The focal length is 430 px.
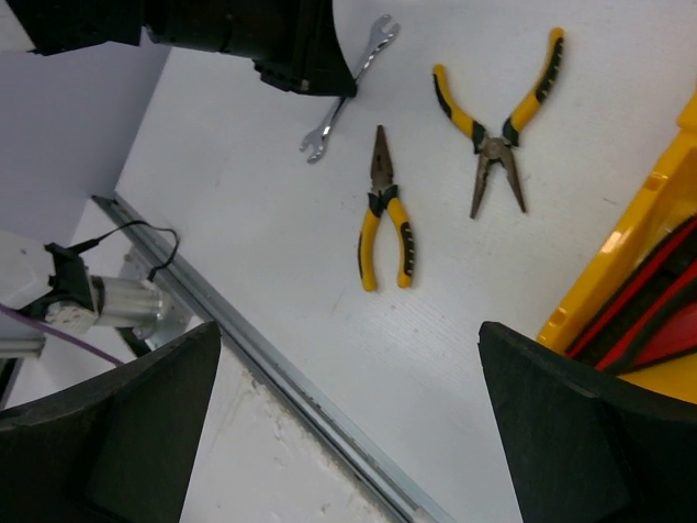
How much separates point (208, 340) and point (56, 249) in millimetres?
458

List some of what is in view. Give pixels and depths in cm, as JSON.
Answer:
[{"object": "metal rail", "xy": [271, 373], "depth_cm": 47.3}]

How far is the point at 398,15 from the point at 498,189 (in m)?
0.225

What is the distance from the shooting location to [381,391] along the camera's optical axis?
15.42 inches

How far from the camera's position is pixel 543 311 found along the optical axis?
321mm

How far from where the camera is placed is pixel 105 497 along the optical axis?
8.1 centimetres

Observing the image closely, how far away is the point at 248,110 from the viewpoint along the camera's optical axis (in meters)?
0.564

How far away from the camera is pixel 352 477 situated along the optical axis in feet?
1.281

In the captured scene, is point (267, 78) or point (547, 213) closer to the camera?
point (547, 213)

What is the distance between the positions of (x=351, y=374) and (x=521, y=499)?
307 millimetres

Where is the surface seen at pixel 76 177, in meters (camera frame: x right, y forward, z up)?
(-0.470, 0.744, 0.145)

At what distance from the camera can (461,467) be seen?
34.0cm

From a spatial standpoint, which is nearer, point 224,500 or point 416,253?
point 416,253

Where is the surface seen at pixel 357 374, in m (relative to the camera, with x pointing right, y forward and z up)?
(0.008, 0.409, -0.107)

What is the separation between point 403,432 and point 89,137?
0.700m

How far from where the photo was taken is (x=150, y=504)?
9.8 cm

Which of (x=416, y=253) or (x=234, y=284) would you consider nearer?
(x=416, y=253)

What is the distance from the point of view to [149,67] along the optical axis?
2.425 ft
